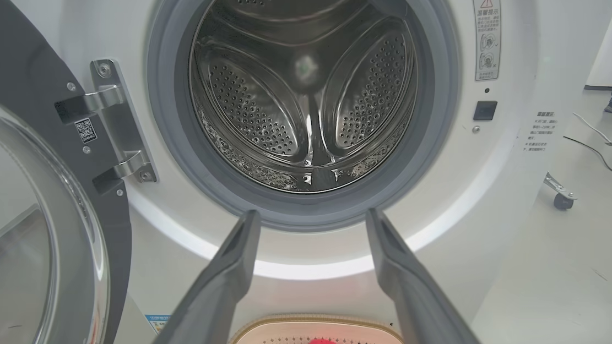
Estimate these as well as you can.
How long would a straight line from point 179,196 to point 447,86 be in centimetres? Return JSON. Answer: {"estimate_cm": 34.3}
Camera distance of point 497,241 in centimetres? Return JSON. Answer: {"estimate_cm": 37.2}
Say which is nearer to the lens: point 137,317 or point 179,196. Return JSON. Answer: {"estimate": "point 179,196"}
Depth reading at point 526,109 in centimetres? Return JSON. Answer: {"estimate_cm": 27.9}
